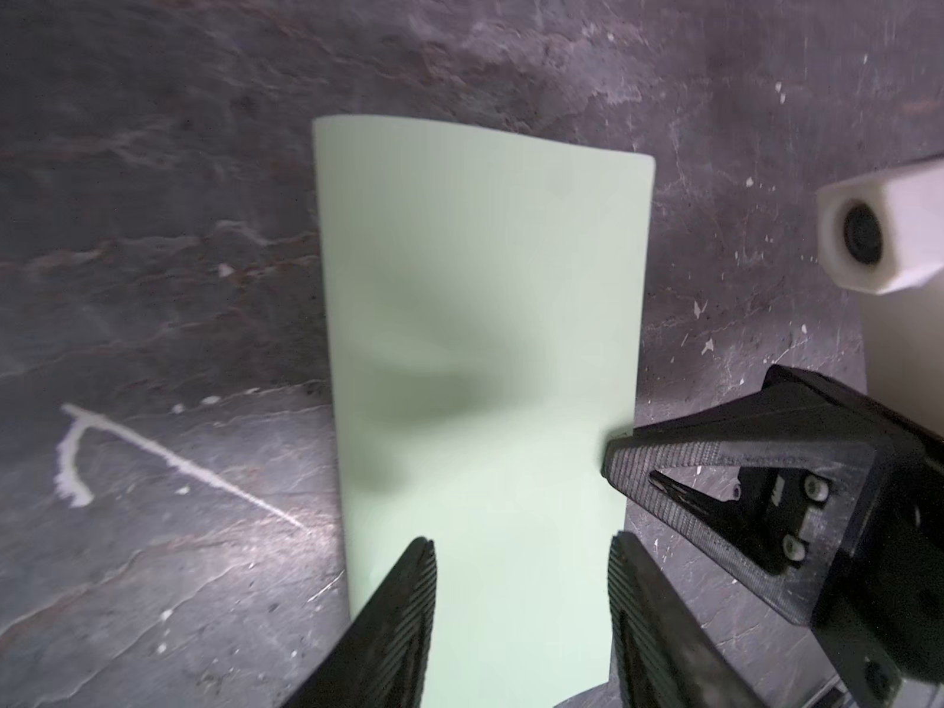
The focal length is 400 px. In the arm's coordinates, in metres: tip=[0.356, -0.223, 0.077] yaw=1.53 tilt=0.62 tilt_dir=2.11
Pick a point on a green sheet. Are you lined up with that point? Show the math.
Green sheet: at (483, 244)
Going straight down, the gripper lands at: (462, 497)
Error right in the picture ≈ 0.006 m
Error up in the picture ≈ 0.072 m
Picture right, in the arm's axes = (cos(yaw), sin(yaw)) = (cos(1.53), sin(1.53)) = (0.041, 0.999)
Picture up, in the arm's axes = (-sin(yaw), cos(yaw)) = (-0.999, 0.041)
Move = error right · picture right + error up · picture up = 0.006 · (0.041, 0.999) + 0.072 · (-0.999, 0.041) = (-0.072, 0.009) m
New position = tip + move = (0.356, -0.223) + (-0.072, 0.009) = (0.284, -0.214) m
Distance to move = √((-0.072)² + 0.009²) = 0.073 m
Lined up (within 0.02 m)? 0.073 ≥ 0.02, so no
